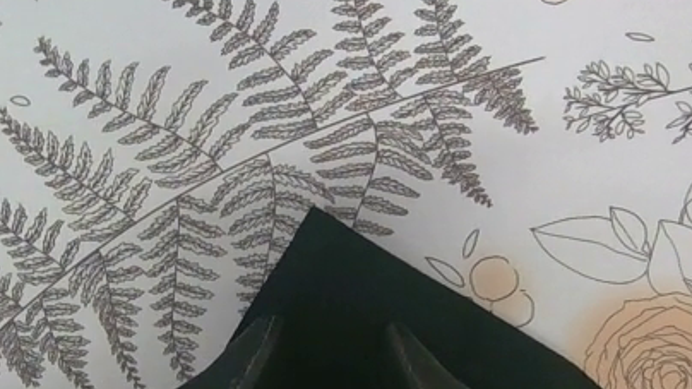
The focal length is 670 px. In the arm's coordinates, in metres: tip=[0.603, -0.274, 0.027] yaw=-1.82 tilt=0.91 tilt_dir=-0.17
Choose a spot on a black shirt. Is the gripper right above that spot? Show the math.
Black shirt: pixel (326, 266)
Going straight down, the gripper lands at: (331, 334)
Error right in the image ≈ -0.002 m
Error up in the image ≈ 0.015 m
Image right, in the arm's axes = (cos(yaw), sin(yaw)) = (cos(-1.82), sin(-1.82)) = (-0.247, -0.969)
Image up, in the arm's axes = (-sin(yaw), cos(yaw)) = (0.969, -0.247)
Move = error right × image right + error up × image up = -0.002 × (-0.247, -0.969) + 0.015 × (0.969, -0.247) = (0.015, -0.002) m
Goal = tip + move = (0.603, -0.274) + (0.015, -0.002) = (0.618, -0.276) m
Distance to move = √(0.015² + (-0.002)²) = 0.015 m
Lined up (within 0.02 m)? 0.015 < 0.02, so yes
